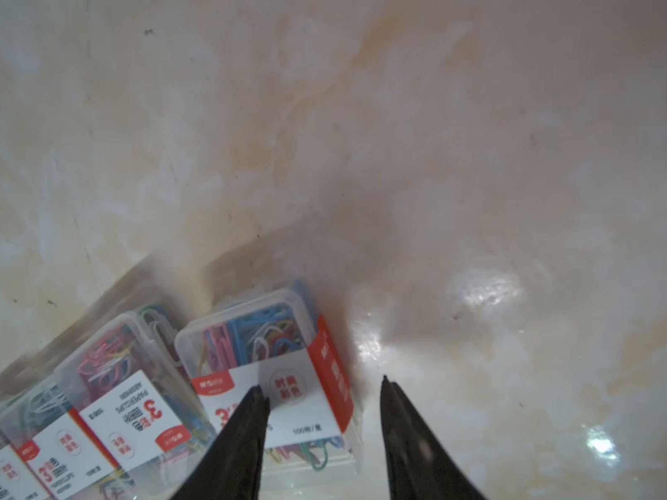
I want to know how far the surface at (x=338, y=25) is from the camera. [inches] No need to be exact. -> 4
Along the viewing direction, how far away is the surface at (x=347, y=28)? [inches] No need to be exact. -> 4
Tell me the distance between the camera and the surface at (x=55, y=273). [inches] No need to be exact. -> 5
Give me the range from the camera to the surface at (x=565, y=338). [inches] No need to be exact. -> 4
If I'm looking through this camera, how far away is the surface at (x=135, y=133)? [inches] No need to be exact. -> 4
